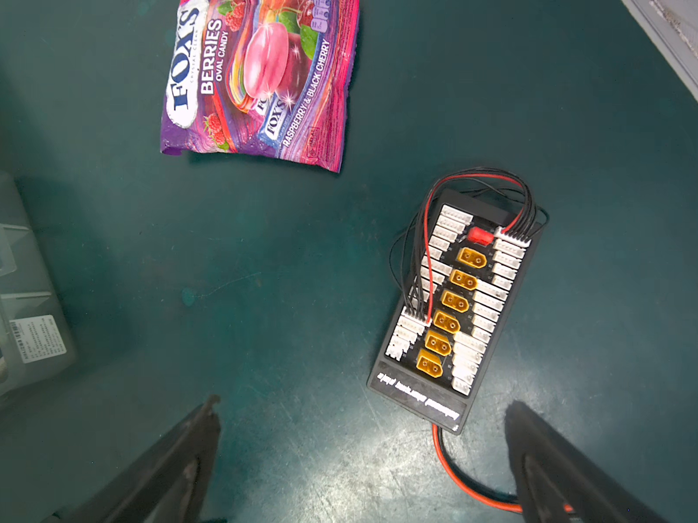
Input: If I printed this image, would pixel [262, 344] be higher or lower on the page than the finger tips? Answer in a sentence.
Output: Pixel [262, 344] is higher in the image.
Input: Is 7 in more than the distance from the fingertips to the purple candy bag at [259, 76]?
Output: Nope
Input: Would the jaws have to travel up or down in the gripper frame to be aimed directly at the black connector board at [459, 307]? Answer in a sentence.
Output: For pointing at the black connector board at [459, 307], the required vertical shift in the gripper's own frame is down.
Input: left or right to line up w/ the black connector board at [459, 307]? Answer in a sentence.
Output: Horizontally, the black connector board at [459, 307] is offset from the gripper to the right.
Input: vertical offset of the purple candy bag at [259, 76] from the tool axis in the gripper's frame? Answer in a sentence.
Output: The gripper's vertical error to the purple candy bag at [259, 76], expressed in its own frame, is 3.8 in up.
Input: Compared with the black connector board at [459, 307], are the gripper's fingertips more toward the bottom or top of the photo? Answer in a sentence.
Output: The gripper's fingertips are closer to the bottom edge than the black connector board at [459, 307].
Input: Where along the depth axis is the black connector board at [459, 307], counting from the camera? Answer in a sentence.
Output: From the lens, the black connector board at [459, 307] is about 7.4 in away.
